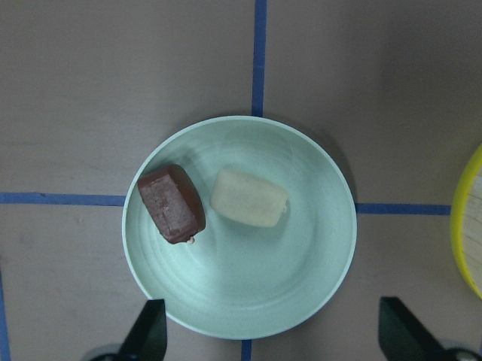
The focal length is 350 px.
<question>How much more must the gripper move forward for its fingers to be level with the green dish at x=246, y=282? Reply in plain English.</question>
<answer>I'd say 6.4 inches.</answer>
<question>Find the left/right offset of the green dish relative to the tips of the gripper. Reply in plain English.</question>
<answer>About 0.4 inches left.</answer>
